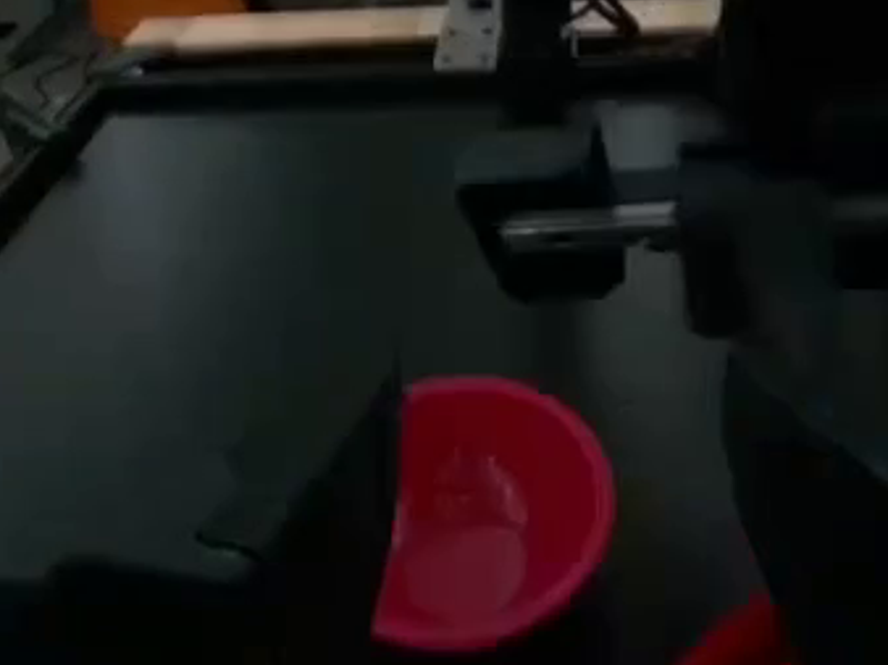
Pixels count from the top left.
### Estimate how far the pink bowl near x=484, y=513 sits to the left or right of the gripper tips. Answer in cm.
Roughly 1.9 centimeters to the left for the pink bowl near x=484, y=513.

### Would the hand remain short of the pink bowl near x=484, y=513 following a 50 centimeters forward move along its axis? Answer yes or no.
No.

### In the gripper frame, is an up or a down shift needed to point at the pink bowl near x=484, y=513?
To aim directly at the pink bowl near x=484, y=513, the end effector must shift, in its own frame, down.

